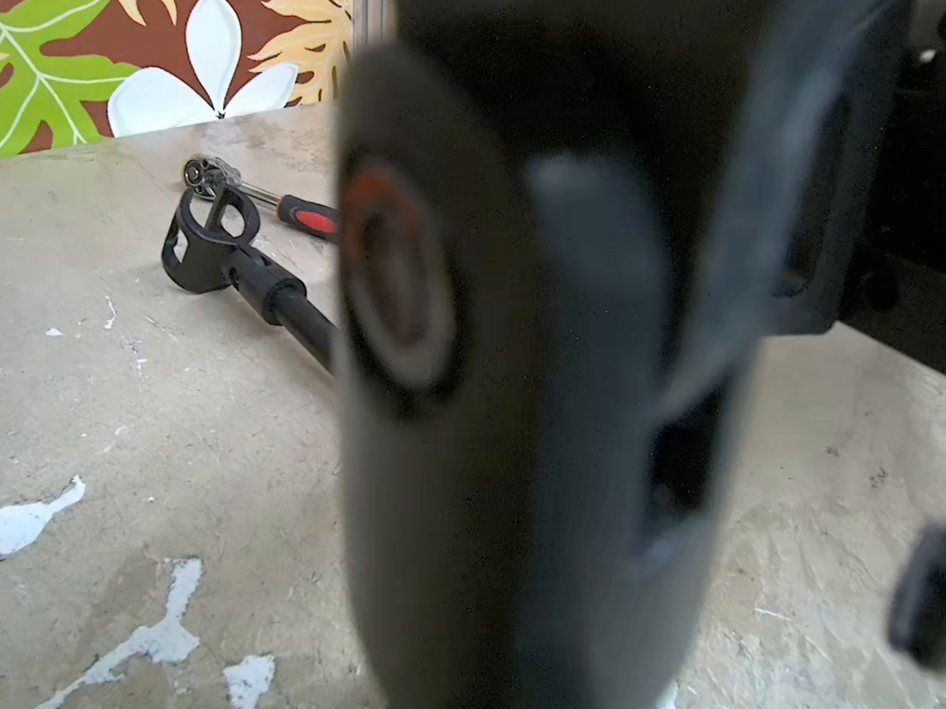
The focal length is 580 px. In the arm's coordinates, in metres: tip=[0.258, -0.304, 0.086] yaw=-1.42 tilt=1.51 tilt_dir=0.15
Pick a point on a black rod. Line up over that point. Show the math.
Black rod: pixel (256, 273)
Where the gripper would land: below the picture
Gap right in the picture ≈ -0.112 m
Gap up in the picture ≈ 0.192 m
Picture right, in the arm's axes = (cos(yaw), sin(yaw)) = (cos(-1.42), sin(-1.42)) = (0.150, -0.989)
Picture up, in the arm's axes = (-sin(yaw), cos(yaw)) = (0.989, 0.150)
Move = gap right × picture right + gap up × picture up = -0.112 × (0.150, -0.989) + 0.192 × (0.989, 0.150) = (0.173, 0.140) m
Goal = tip + move = (0.258, -0.304) + (0.173, 0.140) = (0.431, -0.164) m
Distance to move = √(0.173² + 0.140²) = 0.223 m
Lined up already (within 0.02 m)? 0.223 ≥ 0.02, so no
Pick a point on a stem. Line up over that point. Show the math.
Stem: pixel (306, 323)
Where the gripper would land: below the picture
Gap right in the picture ≈ -0.083 m
Gap up in the picture ≈ 0.169 m
Picture right, in the arm's axes = (cos(yaw), sin(yaw)) = (cos(-1.42), sin(-1.42)) = (0.150, -0.989)
Picture up, in the arm's axes = (-sin(yaw), cos(yaw)) = (0.989, 0.150)
Move = gap right × picture right + gap up × picture up = -0.083 × (0.150, -0.989) + 0.169 × (0.989, 0.150) = (0.155, 0.107) m
Goal = tip + move = (0.258, -0.304) + (0.155, 0.107) = (0.413, -0.197) m
Distance to move = √(0.155² + 0.107²) = 0.188 m
Lined up already (within 0.02 m)? 0.188 ≥ 0.02, so no
